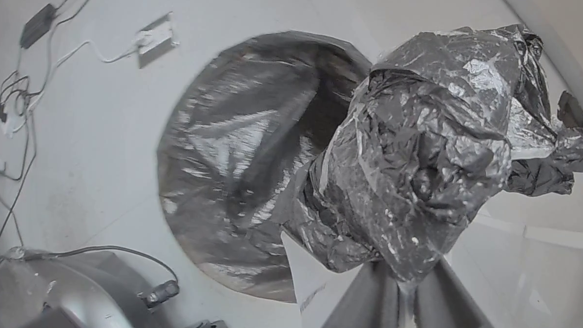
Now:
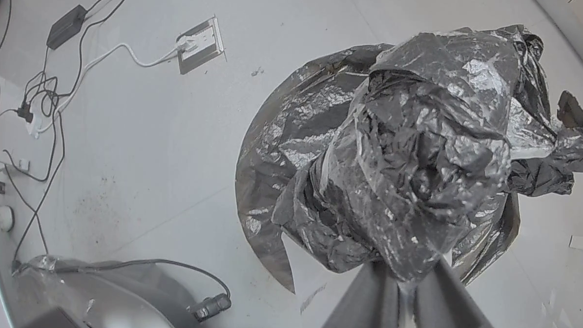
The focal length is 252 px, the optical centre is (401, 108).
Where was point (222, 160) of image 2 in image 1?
hidden
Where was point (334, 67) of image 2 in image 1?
[241, 55]
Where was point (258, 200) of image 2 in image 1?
[172, 183]
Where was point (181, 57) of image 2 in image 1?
[140, 52]
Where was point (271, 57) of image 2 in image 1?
[222, 49]
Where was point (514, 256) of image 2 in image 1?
[464, 247]
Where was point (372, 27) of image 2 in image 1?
[322, 16]
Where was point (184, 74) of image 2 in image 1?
[142, 69]
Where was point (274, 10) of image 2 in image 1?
[227, 3]
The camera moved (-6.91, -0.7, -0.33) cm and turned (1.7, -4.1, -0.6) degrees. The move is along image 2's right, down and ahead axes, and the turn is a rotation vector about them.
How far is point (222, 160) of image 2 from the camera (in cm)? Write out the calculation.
In image 1: hidden, so can't triangulate
Estimated depth: about 42.0 cm
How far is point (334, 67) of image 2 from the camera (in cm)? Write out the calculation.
In image 1: (241, 55)
Lens distortion: too large to triangulate
Estimated depth: about 21.4 cm
